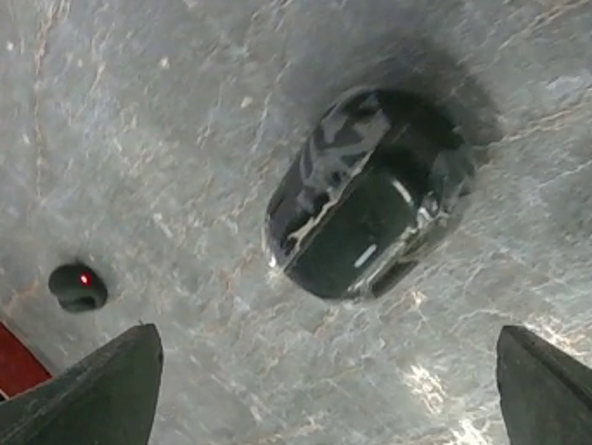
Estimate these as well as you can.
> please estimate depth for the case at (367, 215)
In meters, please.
0.149 meters
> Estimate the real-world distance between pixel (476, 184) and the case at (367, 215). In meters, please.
0.031 meters
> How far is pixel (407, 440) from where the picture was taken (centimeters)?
24.6 centimeters
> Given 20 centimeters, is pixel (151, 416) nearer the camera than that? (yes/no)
yes
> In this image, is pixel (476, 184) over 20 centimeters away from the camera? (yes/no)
no
